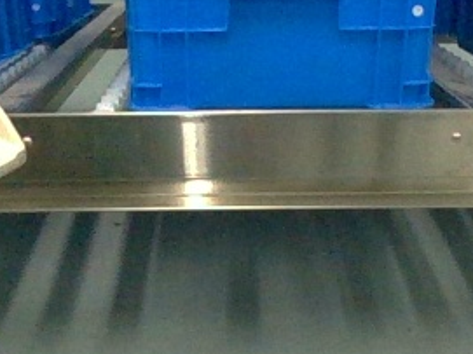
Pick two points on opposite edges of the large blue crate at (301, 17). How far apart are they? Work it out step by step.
Physical span ≈ 28.2 cm
Endpoints: (128, 19), (434, 17)
Apparent span = √((434 - 128)² + (19 - 17)²) = 306 px
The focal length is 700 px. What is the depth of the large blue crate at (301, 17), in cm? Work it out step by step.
Distance from the camera = focal length × physical span / apparent span = 700 × 28.2 / 306 = 64.5 cm
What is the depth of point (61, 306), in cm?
104.4
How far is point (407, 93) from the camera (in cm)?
67.2
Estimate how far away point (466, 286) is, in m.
1.077
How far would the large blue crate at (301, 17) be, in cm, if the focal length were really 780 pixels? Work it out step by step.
Distance from the camera = focal length × physical span / apparent span = 780 × 28.2 / 306 = 71.9 cm
